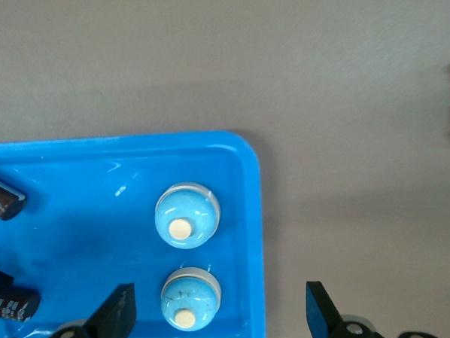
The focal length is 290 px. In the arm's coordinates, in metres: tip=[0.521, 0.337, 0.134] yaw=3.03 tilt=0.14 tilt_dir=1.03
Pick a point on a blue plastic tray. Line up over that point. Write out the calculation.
Blue plastic tray: at (83, 237)
Where the gripper would land: (235, 209)
Offset right in the image ≈ -0.162 m
Offset up in the image ≈ -0.031 m
Image right, in the arm's axes = (cos(yaw), sin(yaw)) = (cos(3.03), sin(3.03)) = (-0.994, 0.111)
Image up, in the arm's axes = (-sin(yaw), cos(yaw)) = (-0.111, -0.994)
Move = offset right × image right + offset up × image up = -0.162 × (-0.994, 0.111) + (-0.031) × (-0.111, -0.994) = (0.164, 0.013) m
Goal = tip + move = (0.521, 0.337) + (0.164, 0.013) = (0.685, 0.350) m
Distance to move = √(0.164² + 0.013²) = 0.165 m
Lined up to begin with (within 0.02 m)? 0.165 ≥ 0.02, so no
